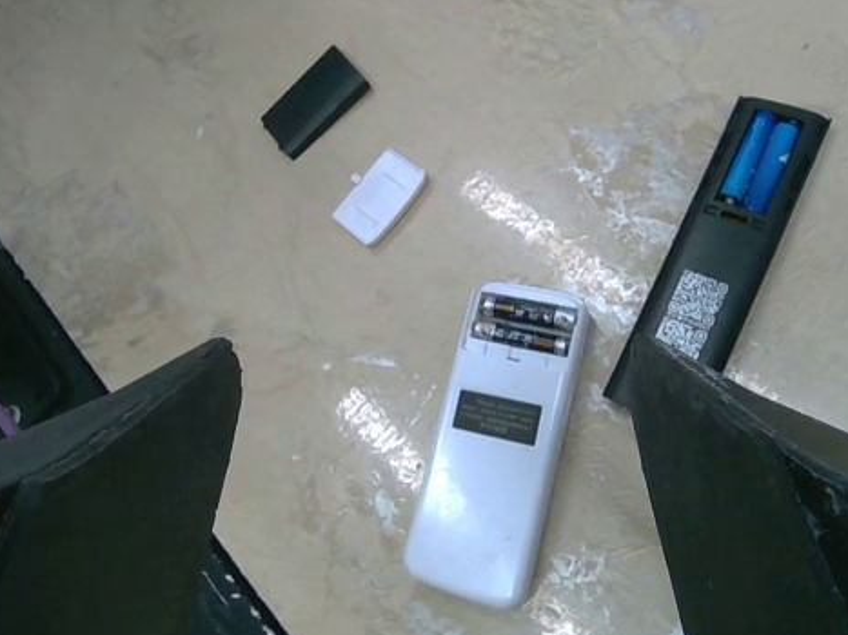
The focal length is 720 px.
How wide is the white remote located at (473, 541) from the gripper's point of view in inches?
=> Close to 2.1 inches.
What would a ruler say the white remote located at (473, 541) is, lengthwise in inches?
=> That's around 5.2 inches.
The black cover located at (327, 91): how long in inches?
=> I make the black cover located at (327, 91) about 2.4 inches.
which one closer to camera, the black cover located at (327, 91) or the grey battery located at (493, 305)?
=> Looks like the grey battery.
